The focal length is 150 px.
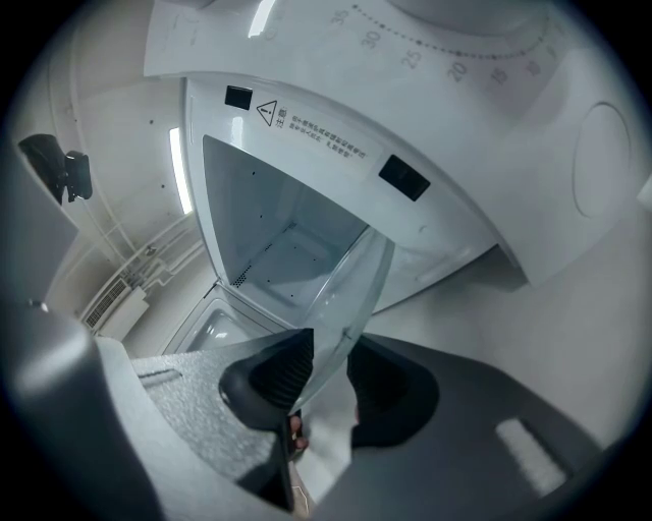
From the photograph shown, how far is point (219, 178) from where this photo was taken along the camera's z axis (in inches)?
4.73

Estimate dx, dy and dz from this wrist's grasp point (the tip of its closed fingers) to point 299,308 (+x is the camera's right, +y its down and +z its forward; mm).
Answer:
(-59, 58, 210)

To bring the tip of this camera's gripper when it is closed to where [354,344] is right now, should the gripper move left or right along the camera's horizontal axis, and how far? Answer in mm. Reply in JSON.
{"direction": "right", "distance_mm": 23}

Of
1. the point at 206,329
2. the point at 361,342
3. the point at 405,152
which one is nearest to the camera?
the point at 405,152

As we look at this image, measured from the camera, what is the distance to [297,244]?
1.323 feet

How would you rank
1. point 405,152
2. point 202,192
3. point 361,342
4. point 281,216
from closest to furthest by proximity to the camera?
point 405,152
point 361,342
point 202,192
point 281,216

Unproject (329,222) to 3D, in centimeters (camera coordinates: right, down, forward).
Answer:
(-0.1, -8.9, 39.0)

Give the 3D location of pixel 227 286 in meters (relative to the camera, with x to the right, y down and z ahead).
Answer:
(-0.201, 0.058, 0.269)

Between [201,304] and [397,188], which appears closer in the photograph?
[397,188]

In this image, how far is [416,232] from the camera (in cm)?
7.6

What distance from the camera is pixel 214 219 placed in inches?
5.73

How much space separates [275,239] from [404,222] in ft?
1.147

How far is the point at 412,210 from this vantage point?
0.069 meters

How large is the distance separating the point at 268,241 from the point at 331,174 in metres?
0.318

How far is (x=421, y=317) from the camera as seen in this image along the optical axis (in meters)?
0.111

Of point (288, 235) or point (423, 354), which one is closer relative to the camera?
point (423, 354)

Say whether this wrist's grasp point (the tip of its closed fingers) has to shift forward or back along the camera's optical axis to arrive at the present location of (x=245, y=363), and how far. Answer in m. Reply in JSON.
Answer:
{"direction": "back", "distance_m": 0.051}

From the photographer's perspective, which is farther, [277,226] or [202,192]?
[277,226]

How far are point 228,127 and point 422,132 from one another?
10.5 centimetres

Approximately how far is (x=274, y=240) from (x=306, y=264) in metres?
0.099

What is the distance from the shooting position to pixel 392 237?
84mm

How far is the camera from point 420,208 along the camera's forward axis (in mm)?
67

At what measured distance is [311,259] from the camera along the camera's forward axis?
0.401 meters

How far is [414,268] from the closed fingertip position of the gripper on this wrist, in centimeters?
7.7

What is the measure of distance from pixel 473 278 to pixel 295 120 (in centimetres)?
14.1

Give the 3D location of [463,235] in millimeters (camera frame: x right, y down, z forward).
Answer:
(69, -11, 66)

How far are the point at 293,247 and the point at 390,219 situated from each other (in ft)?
1.122
